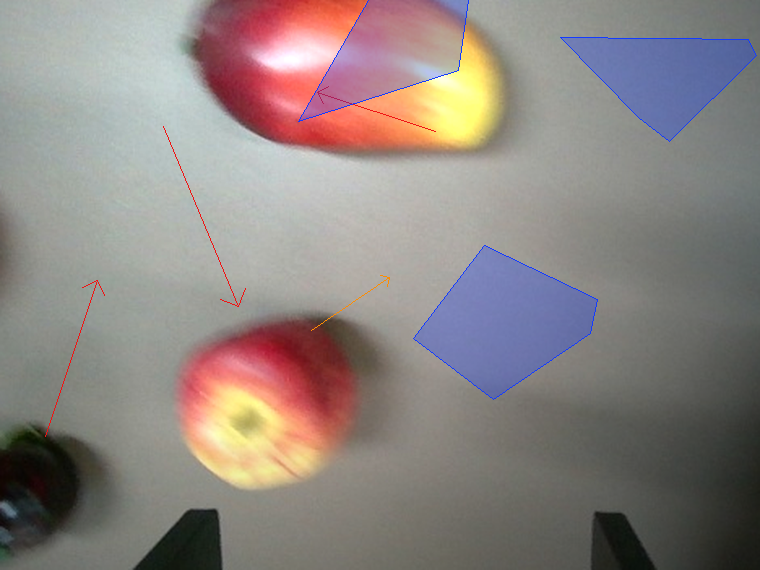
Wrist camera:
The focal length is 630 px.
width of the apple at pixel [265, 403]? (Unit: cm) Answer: 7.4
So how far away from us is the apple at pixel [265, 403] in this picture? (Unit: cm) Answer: 25.0
